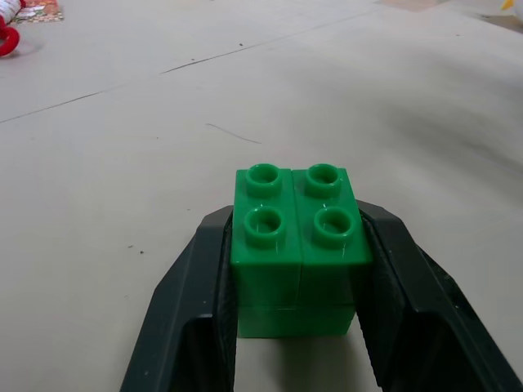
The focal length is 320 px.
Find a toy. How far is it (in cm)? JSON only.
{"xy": [8, 32], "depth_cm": 21.5}
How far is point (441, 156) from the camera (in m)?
0.160
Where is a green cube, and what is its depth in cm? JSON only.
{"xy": [265, 252], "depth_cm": 7.0}
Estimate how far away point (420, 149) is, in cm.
16.3
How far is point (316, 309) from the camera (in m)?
0.083
